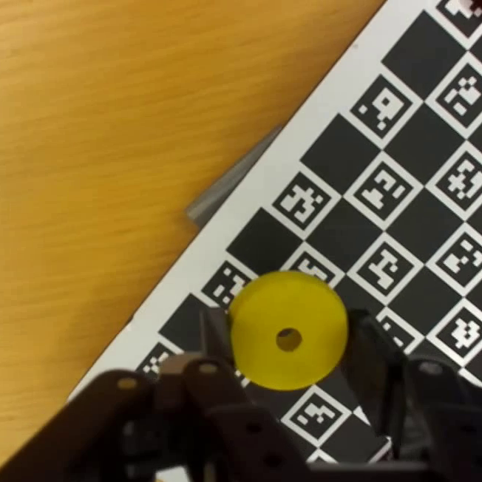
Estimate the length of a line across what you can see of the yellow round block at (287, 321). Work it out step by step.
Real span ≈ 3.6 cm
Edges: (285, 272), (292, 389)
Span in pixels = √((292 - 285)² + (389 - 272)²) = 117 px
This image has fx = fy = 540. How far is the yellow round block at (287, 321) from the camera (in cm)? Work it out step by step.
Depth = focal length × real span / span in pixels = 540 × 3.6 / 117 = 16.6 cm
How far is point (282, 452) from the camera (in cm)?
9.0
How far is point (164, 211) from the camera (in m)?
0.213
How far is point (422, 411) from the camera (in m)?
0.103
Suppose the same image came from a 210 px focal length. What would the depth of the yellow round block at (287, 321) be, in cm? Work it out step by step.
Depth = focal length × real span / span in pixels = 210 × 3.6 / 117 = 6.5 cm
